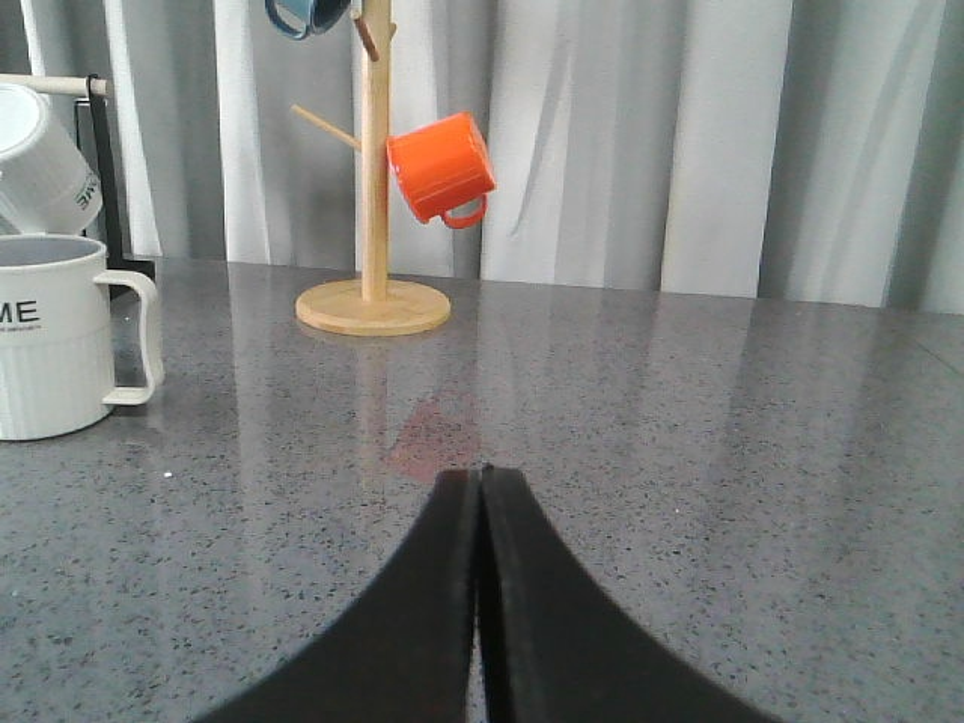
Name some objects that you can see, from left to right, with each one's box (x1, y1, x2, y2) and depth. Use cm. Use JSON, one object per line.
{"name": "white mug", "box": [0, 233, 164, 440], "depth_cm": 39.8}
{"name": "white curtain", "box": [0, 0, 964, 313], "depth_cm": 71.4}
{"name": "white mug", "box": [0, 84, 102, 233], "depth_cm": 55.6}
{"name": "black metal rack", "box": [74, 74, 155, 298], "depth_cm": 60.4}
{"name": "wooden mug tree", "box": [294, 0, 450, 336], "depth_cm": 64.0}
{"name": "orange mug", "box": [387, 111, 496, 229], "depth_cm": 57.6}

